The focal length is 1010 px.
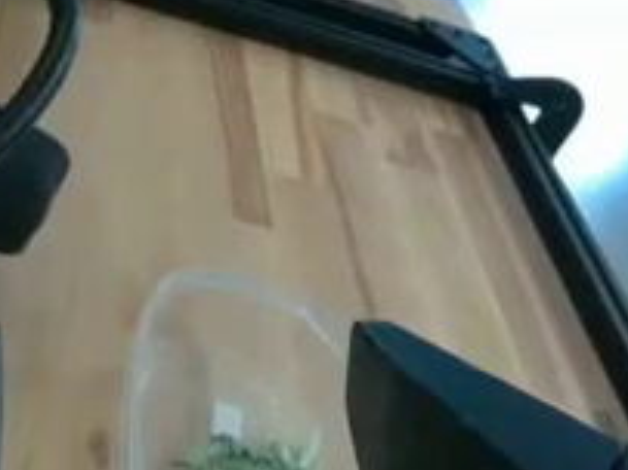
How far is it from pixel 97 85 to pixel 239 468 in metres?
0.269

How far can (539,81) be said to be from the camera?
2.461 ft

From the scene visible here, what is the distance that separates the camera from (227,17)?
677 mm

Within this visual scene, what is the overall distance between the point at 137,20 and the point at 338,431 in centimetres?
32.3

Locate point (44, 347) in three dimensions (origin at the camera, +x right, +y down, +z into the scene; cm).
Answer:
(-11.0, 4.7, 40.2)

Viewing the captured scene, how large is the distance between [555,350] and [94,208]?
254mm

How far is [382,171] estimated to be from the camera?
630mm

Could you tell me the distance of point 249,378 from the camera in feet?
1.458

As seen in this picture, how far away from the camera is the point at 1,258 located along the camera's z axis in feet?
1.408

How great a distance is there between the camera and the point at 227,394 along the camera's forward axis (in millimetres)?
430

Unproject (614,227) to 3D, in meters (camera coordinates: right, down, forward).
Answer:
(0.718, -0.021, 2.701)

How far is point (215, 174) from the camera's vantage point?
0.550m

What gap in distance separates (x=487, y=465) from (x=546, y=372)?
0.480 m

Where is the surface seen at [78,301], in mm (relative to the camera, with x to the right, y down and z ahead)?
(-103, 29, 431)

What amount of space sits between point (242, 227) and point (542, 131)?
12.12 inches

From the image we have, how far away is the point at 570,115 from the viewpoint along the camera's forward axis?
0.761 metres

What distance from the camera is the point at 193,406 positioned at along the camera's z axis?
41.7 cm

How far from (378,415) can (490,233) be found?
538mm
